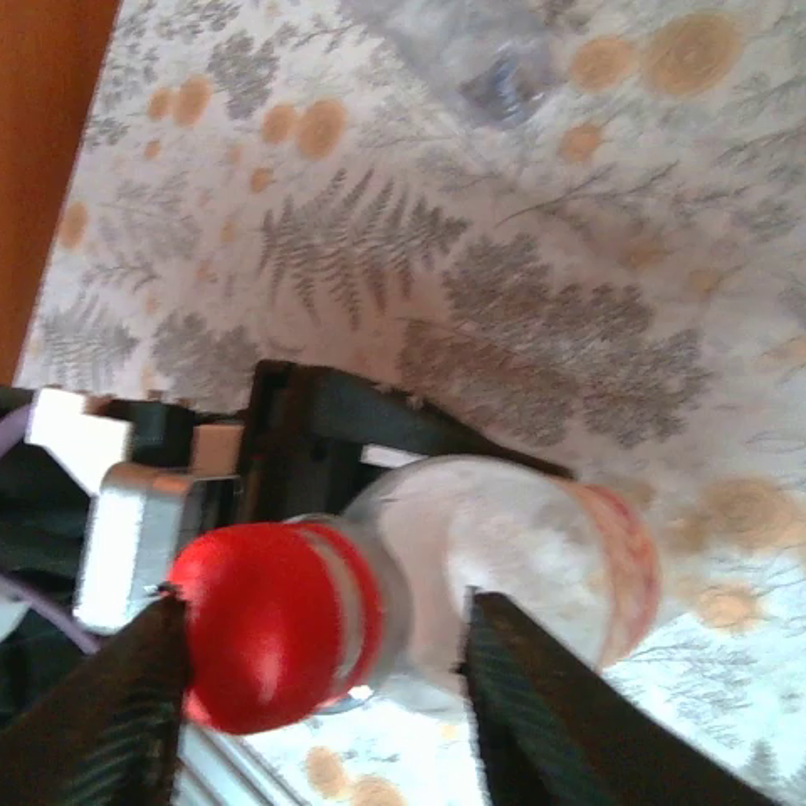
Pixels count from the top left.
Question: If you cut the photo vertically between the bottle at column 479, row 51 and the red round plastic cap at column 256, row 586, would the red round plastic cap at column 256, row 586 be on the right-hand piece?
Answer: No.

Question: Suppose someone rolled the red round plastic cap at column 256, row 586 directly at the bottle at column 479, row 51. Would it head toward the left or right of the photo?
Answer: Right.

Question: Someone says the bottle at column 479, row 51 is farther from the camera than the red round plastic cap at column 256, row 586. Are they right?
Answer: Yes.

